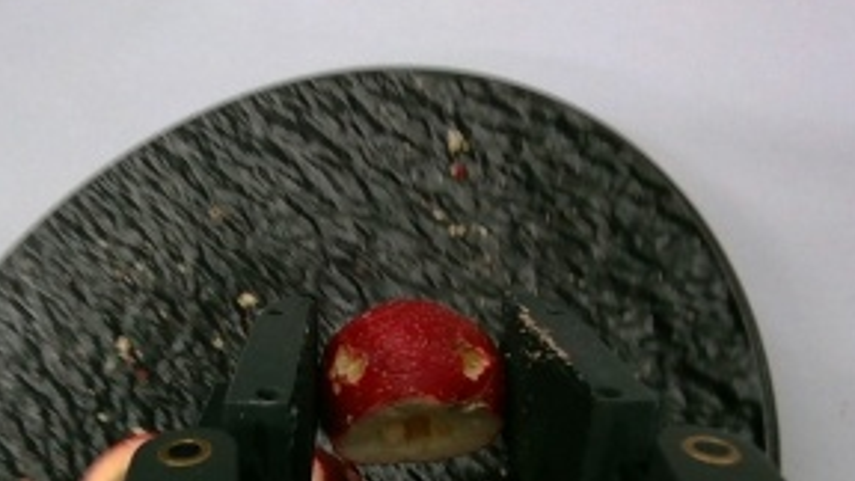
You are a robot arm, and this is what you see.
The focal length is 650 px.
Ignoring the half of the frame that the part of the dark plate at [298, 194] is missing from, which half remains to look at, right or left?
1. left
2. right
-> 1
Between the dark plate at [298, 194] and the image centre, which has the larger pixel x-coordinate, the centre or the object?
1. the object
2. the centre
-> 2
